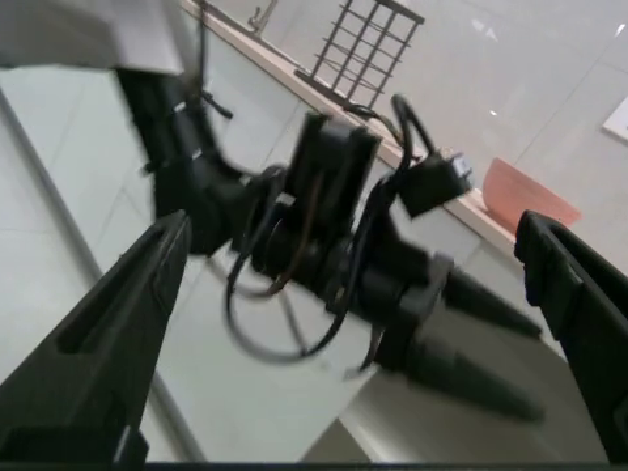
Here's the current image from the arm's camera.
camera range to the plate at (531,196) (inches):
22.3
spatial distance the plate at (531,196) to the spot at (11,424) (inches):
24.0
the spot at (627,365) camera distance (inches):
3.0
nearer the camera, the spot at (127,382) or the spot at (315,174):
spot at (127,382)
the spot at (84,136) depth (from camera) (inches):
50.4
